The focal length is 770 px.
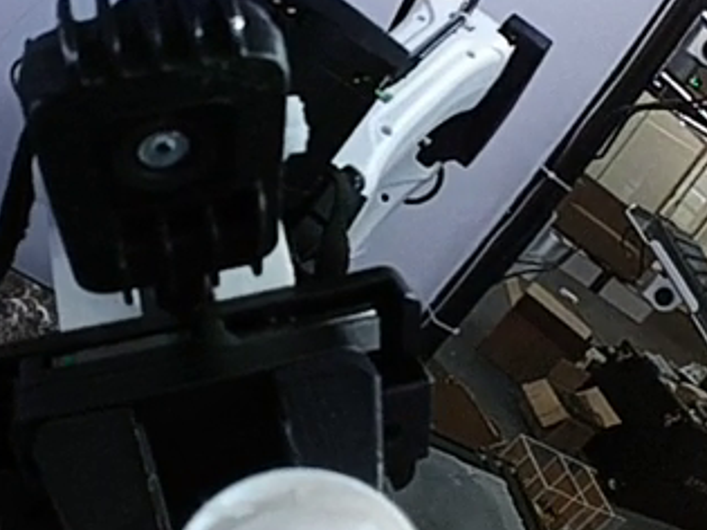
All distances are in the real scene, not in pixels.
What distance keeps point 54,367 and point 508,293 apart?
12.516ft

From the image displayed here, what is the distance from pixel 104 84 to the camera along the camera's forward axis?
9.7cm

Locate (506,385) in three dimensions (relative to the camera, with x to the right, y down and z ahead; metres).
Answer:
(0.757, 0.600, 3.759)

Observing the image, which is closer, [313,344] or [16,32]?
[313,344]

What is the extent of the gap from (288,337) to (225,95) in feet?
0.217

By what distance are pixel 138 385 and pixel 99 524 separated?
28mm

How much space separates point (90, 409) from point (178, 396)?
0.055 feet

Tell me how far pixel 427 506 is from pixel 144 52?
2.615ft

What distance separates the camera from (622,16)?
28.98 inches

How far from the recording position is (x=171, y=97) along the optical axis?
104 millimetres

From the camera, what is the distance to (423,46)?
402mm

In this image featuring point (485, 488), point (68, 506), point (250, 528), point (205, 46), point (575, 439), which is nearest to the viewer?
point (250, 528)

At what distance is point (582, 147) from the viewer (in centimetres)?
78.9

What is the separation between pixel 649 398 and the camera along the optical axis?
3.477m

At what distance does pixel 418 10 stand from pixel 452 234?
423 millimetres

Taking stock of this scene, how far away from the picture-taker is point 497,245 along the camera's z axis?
0.835 metres

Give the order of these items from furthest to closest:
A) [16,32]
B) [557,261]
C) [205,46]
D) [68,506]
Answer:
[557,261], [16,32], [68,506], [205,46]

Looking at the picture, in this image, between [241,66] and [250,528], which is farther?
[241,66]

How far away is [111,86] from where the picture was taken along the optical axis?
0.321ft

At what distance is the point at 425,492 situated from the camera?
85.1 cm

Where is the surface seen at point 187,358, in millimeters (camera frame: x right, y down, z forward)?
(-33, 19, 150)

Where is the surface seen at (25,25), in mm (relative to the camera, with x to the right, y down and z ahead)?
(-306, -220, 650)

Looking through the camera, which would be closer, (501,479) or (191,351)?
(191,351)
